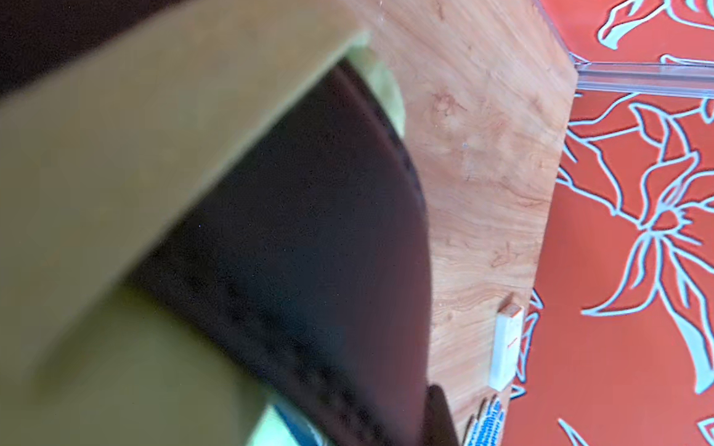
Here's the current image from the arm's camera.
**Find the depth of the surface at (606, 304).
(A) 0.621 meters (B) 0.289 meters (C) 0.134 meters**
A

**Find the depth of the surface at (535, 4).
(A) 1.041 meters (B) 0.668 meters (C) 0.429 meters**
C

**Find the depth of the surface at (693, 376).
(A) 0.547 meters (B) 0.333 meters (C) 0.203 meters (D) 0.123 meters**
A

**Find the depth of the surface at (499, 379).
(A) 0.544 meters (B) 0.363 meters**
A

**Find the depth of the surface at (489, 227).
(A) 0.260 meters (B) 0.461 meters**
B

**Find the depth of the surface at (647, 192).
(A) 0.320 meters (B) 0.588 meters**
B

